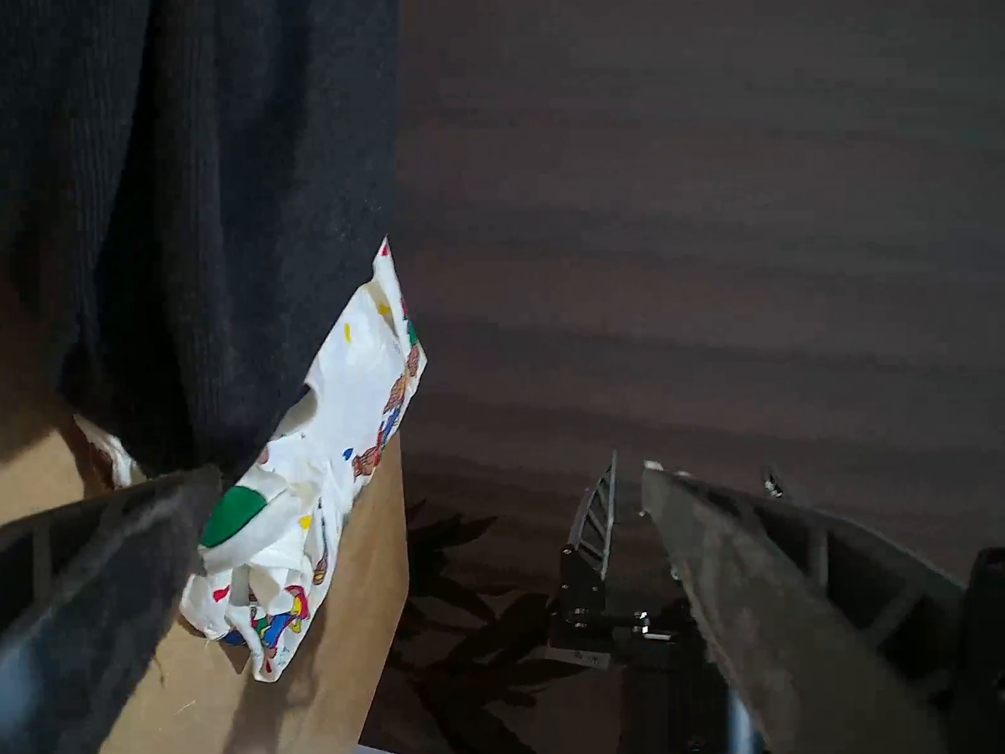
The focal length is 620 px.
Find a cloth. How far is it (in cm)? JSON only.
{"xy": [273, 529], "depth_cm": 20.4}
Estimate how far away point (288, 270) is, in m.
0.158
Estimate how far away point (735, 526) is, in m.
0.083
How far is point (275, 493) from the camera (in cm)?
21.1
